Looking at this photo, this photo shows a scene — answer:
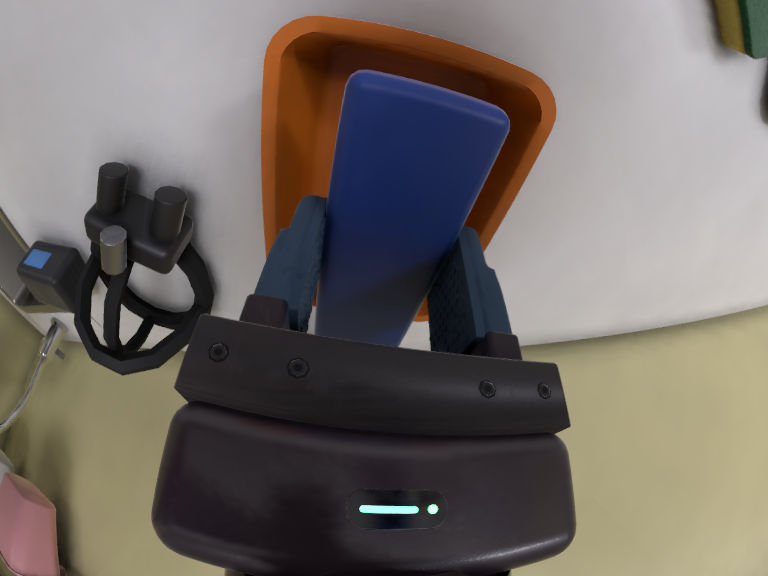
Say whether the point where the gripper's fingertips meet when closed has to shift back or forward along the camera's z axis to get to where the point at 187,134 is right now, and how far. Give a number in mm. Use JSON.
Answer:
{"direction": "forward", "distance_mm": 33}

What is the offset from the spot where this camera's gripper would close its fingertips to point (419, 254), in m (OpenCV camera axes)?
(0.014, 0.006, -0.013)

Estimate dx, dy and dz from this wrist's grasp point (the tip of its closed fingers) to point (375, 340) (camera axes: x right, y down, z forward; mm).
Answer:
(-4, 47, 37)

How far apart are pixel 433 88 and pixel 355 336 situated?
0.13 meters

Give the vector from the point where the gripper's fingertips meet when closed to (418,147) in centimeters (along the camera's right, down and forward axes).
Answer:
(1.0, -2.3, -4.6)

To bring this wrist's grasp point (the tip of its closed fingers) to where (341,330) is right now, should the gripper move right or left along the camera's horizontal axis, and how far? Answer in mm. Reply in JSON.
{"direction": "left", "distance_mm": 22}

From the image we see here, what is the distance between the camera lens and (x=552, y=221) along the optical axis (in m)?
0.21

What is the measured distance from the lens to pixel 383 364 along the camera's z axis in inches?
2.61

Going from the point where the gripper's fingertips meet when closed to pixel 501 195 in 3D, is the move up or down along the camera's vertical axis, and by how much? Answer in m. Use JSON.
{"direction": "up", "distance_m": 0.025}

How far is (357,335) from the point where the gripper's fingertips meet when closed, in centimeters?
5.7

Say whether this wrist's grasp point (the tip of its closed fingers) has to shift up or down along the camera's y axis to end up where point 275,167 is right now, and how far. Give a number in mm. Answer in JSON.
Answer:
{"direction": "up", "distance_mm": 36}

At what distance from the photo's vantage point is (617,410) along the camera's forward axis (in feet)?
0.93

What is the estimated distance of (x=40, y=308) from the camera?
0.36m

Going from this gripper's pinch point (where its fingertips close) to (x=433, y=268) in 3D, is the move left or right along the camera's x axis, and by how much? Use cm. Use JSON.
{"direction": "right", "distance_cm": 2.0}

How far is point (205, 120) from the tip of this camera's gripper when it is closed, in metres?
0.15

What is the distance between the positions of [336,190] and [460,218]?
4.3cm

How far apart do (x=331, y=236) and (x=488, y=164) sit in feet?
0.20

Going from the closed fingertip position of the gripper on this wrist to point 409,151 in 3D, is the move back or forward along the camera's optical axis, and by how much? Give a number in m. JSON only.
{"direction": "back", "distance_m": 0.045}

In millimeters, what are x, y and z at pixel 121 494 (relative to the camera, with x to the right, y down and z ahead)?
(-385, 303, 265)

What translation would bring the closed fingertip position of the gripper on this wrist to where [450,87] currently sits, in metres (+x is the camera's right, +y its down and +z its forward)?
(0.037, -0.092, 0.013)
